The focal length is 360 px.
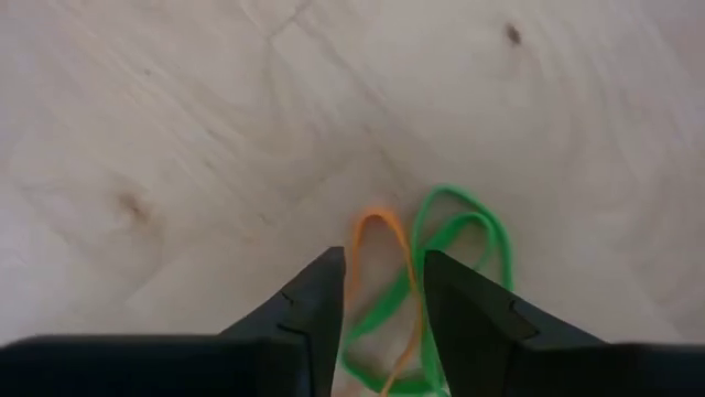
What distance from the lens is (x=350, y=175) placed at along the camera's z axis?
112 mm

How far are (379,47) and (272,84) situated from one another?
3.4cm

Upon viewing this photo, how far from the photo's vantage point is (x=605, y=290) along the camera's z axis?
0.114m

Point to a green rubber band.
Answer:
(473, 236)

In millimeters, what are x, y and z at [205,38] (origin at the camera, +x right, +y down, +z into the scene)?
(-45, -49, 108)

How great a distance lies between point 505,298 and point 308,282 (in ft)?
0.136

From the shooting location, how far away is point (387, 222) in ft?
0.370

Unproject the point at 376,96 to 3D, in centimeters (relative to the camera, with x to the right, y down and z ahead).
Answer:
(0.7, -3.2, 10.9)

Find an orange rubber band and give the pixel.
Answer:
[380, 234]

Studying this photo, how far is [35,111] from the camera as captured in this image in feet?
0.368

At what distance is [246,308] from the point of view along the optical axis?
0.387 feet

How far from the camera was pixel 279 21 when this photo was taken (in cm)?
10.7

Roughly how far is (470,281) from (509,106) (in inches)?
2.27

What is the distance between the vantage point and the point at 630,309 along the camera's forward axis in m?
0.114

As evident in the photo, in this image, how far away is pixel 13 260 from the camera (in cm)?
11.8

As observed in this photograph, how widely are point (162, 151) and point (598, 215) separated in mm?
139
